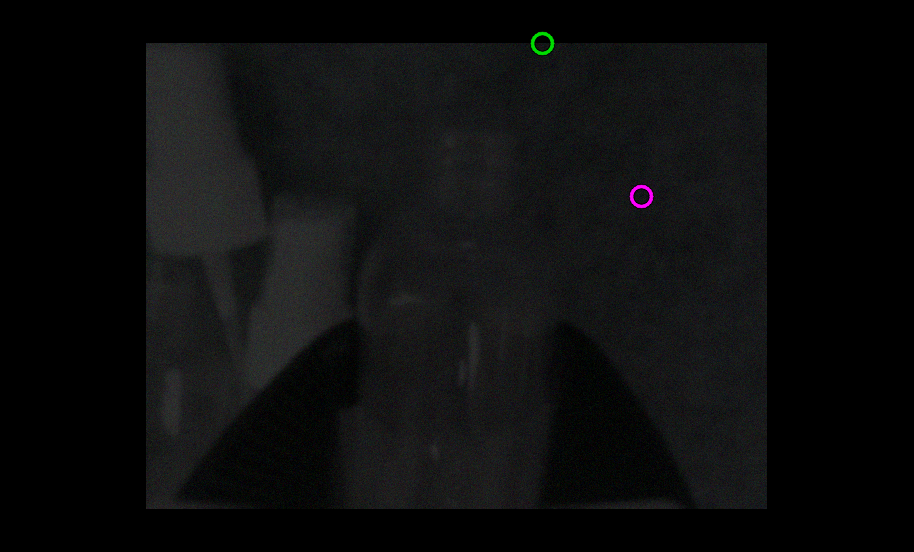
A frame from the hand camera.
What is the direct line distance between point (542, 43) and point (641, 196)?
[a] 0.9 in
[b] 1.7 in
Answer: b
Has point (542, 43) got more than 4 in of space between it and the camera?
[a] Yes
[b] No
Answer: a
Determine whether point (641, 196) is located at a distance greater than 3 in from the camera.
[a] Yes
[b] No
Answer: a
